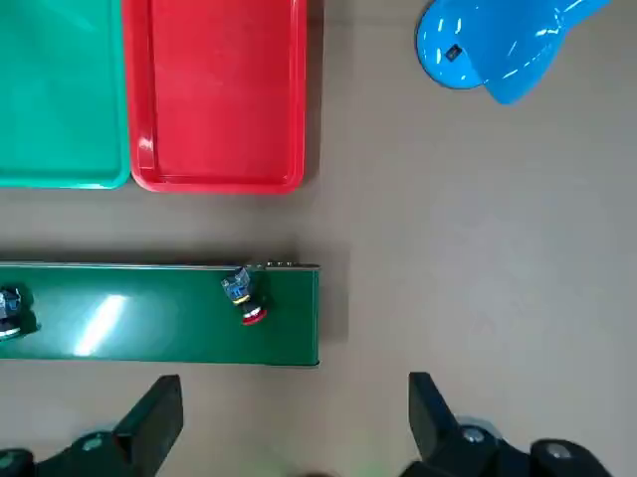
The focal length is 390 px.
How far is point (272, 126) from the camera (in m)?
0.594
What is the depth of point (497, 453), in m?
0.090
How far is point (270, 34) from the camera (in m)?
0.571
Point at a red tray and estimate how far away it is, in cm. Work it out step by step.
Location: (215, 67)
Opposite edges: (128, 96), (305, 96)
Size in pixels = 305 - 128 = 177 px
Actual size ≈ 26.0 cm
Distance from the camera = focal length · actual size / size in pixels = 390 · 26.0 / 177 = 57.3 cm
